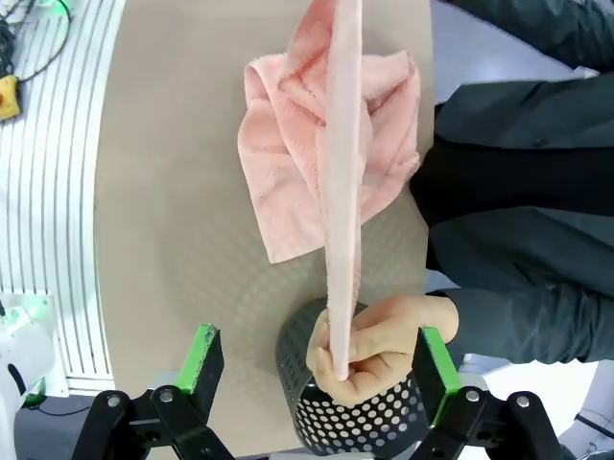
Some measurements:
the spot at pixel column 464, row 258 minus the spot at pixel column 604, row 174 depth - 29.5 centimeters.
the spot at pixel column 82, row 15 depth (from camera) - 51.4 centimeters.
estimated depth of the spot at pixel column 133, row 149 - 47.1 centimeters.
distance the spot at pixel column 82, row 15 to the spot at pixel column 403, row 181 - 74.9 centimeters.
